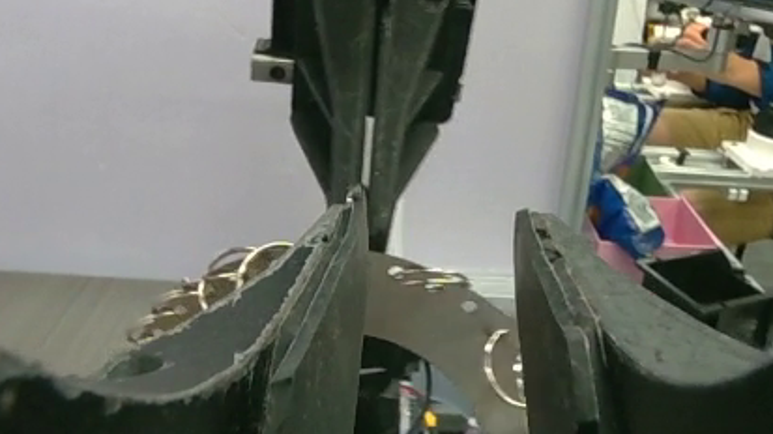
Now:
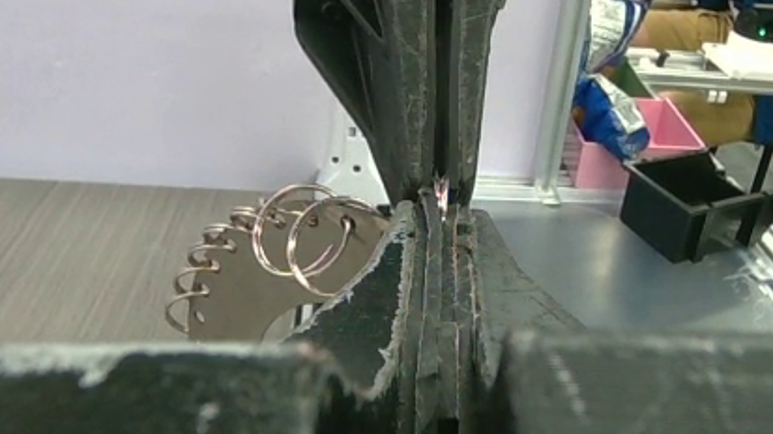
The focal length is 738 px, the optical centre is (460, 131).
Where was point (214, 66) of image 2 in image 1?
[244, 167]
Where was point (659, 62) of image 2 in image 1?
[679, 161]
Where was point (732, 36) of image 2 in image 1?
[751, 135]
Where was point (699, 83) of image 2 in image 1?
[719, 181]
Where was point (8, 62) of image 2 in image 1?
[55, 164]
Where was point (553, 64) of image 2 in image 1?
[567, 165]
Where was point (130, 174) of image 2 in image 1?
[161, 270]
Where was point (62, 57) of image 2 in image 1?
[105, 159]
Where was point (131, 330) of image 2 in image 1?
hidden
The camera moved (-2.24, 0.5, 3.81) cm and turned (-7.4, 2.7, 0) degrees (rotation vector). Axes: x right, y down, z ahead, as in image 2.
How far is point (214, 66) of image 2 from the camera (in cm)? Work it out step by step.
Match in image 1: (244, 167)
Lens distortion: small
Without the rotation = (244, 167) rotated by (7.4, -2.7, 0) degrees = (205, 71)
Parallax in x = 205 - 214 = -9 px, too small to triangulate
Depth by eye ≈ 85.4 cm
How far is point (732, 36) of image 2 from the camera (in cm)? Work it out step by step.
Match in image 1: (751, 135)
Lens distortion: small
Without the rotation = (751, 135) rotated by (7.4, -2.7, 0) degrees = (714, 40)
Parallax in x = 714 - 732 = -18 px
Pixels from centre = 714 - 460 = 254 px
Depth = (focal length × move right - pixels from centre × move ahead) / parallax = (738 × (-2.24) - 254 × 3.81) / (-18) = (-1653.12 - 967.74) / (-18) = -2620.86 / (-18) = 145.6 cm
